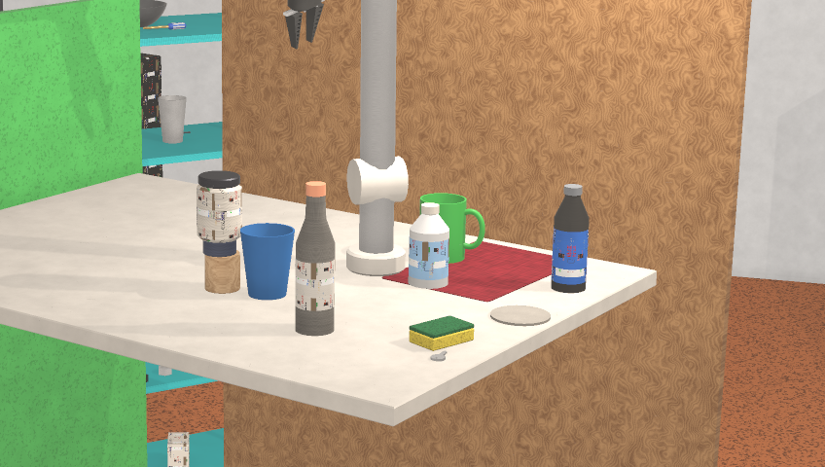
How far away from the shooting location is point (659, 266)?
339.5 centimetres

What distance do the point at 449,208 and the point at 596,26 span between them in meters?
0.558

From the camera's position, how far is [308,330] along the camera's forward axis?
104.97 inches

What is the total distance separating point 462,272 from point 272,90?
974mm

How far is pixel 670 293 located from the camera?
339.3 centimetres

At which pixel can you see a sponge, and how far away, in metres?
(441,333), 2.614 metres

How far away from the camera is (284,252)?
2820mm

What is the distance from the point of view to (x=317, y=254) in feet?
8.644

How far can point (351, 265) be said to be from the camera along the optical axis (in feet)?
9.808

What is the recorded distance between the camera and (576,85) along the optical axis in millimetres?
3411

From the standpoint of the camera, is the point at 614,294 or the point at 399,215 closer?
the point at 614,294

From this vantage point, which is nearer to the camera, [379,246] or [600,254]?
[379,246]

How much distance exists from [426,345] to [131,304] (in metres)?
0.506

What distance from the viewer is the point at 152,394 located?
5092 millimetres

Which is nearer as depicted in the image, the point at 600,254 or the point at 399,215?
the point at 600,254

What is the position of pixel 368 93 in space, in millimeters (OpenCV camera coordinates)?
(-74, -232, 2923)

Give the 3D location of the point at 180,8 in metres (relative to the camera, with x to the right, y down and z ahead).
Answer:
(-0.877, -0.852, 6.638)

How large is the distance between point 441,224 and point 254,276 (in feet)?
1.061
